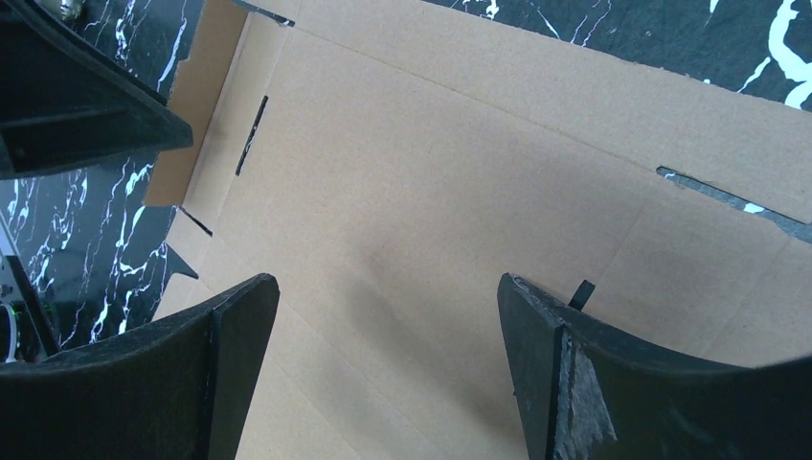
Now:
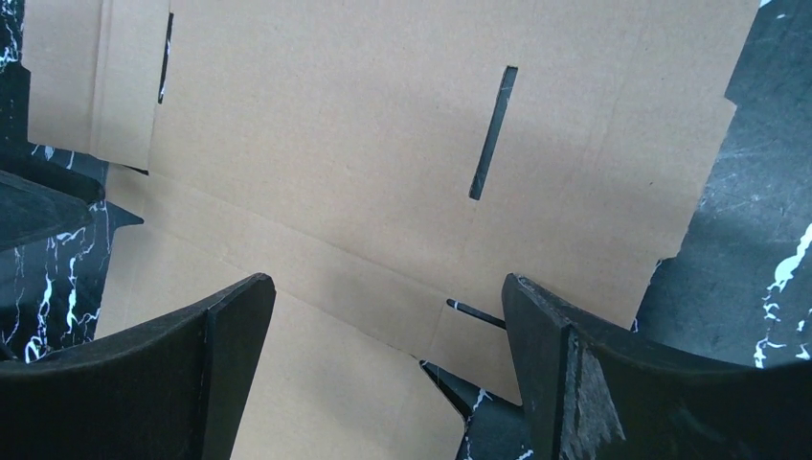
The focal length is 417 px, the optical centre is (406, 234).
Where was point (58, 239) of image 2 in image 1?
[121, 269]
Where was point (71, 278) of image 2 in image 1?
[125, 308]
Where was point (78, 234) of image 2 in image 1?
[138, 271]
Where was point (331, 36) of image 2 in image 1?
[404, 160]
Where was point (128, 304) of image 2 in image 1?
hidden
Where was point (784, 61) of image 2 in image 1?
out of view
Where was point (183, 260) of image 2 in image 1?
hidden
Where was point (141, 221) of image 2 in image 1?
[196, 276]
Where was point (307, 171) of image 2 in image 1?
[358, 283]
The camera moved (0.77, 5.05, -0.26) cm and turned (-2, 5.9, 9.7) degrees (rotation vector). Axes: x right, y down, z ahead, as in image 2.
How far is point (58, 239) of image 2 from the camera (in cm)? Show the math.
In image 1: (121, 269)
Lens distortion: small
Without the rotation = (121, 269) rotated by (2, -5.9, -9.7) degrees = (65, 312)
Parallax in y = 312 - 239 = 73 px
Pixels from centre = 312 - 234 = 78 px
Depth = (focal length * move down - pixels from centre * move ahead) / parallax = (417 * 5.05 - 78 * (-0.26)) / 73 = (2105.85 - (-20.28)) / 73 = 2126.13 / 73 = 29.1 cm
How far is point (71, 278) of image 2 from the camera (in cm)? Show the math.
In image 1: (125, 308)
Lens distortion: small
Without the rotation = (125, 308) rotated by (2, -5.9, -9.7) degrees = (78, 351)
Parallax in y = 351 - 278 = 73 px
Pixels from centre = 351 - 234 = 117 px
Depth = (focal length * move down - pixels from centre * move ahead) / parallax = (417 * 5.05 - 117 * (-0.26)) / 73 = (2105.85 - (-30.42)) / 73 = 2136.27 / 73 = 29.3 cm
